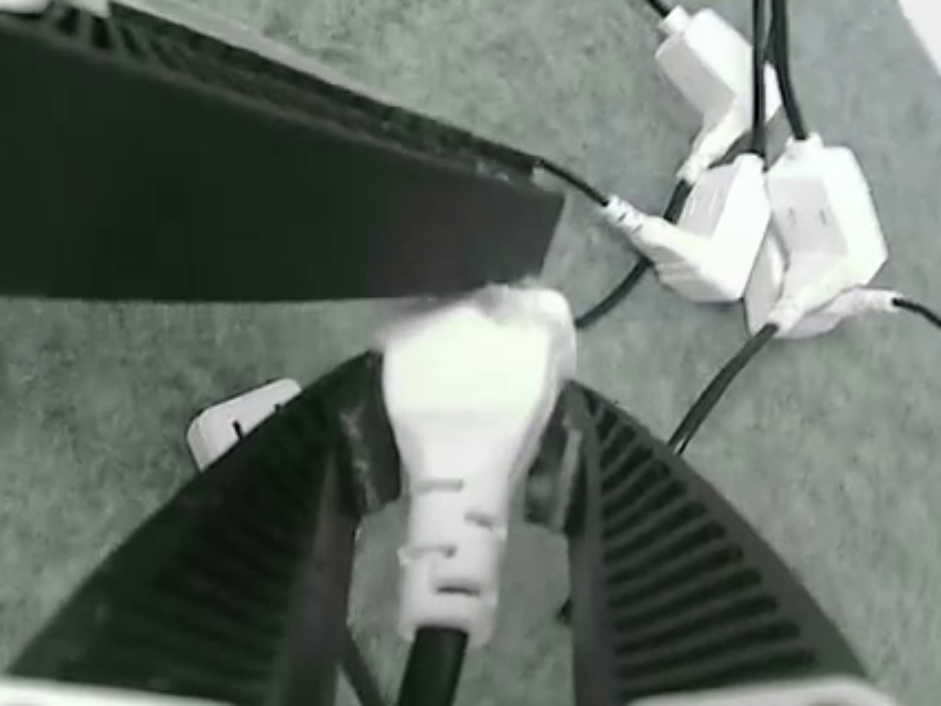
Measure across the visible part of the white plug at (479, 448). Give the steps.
True size: about 4.1 cm
Edges: (479, 298), (479, 644)
Size in the image = 644 - 298 = 346 px
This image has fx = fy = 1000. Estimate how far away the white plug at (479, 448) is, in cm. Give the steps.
Depth = focal length * true size / size in the image = 1000 * 4.1 / 346 = 11.8 cm
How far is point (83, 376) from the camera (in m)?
0.276
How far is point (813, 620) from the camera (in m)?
0.085
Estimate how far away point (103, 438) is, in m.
0.273
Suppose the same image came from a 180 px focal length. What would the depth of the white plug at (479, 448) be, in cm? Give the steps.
Depth = focal length * true size / size in the image = 180 * 4.1 / 346 = 2.1 cm
